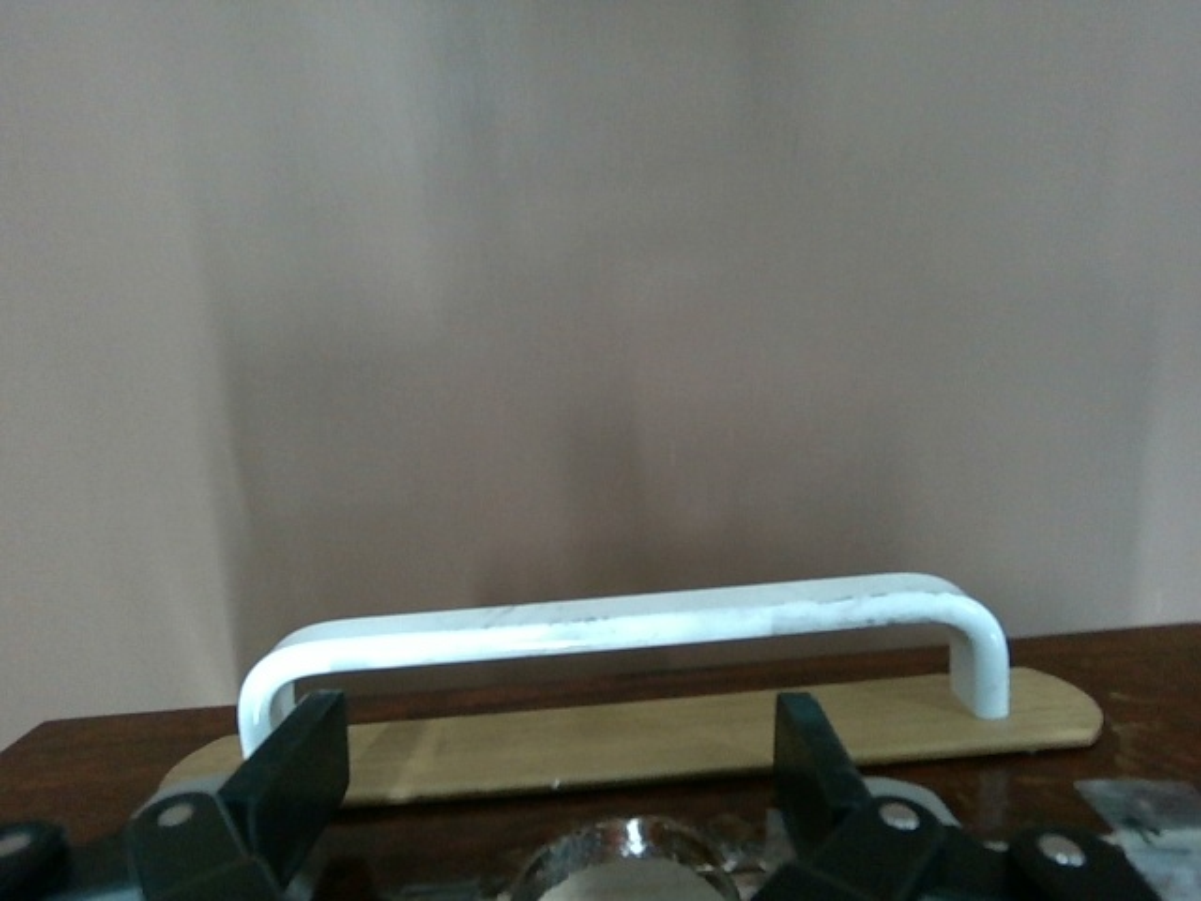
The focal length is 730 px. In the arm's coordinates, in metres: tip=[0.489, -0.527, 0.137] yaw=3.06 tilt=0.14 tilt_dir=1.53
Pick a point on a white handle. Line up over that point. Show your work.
White handle: pixel (622, 626)
Spot straight below the gripper: (579, 529)
Error right in the picture ≈ 0.014 m
Error up in the picture ≈ 0.021 m (measured parallel to the ground, though from here the point appears below the landing spot)
Picture right, in the arm's axes = (cos(yaw), sin(yaw)) = (cos(3.06), sin(3.06)) = (-0.997, 0.082)
Picture up, in the arm's axes = (-sin(yaw), cos(yaw)) = (-0.082, -0.997)
Move = error right × picture right + error up × picture up = 0.014 × (-0.997, 0.082) + 0.021 × (-0.082, -0.997) = (-0.016, -0.020) m
Target = tip + move = (0.489, -0.527) + (-0.016, -0.020) = (0.473, -0.547) m
Distance to move = √((-0.016)² + (-0.020)²) = 0.026 m
Lined up to begin with (within 0.02 m)? 0.026 ≥ 0.02, so no
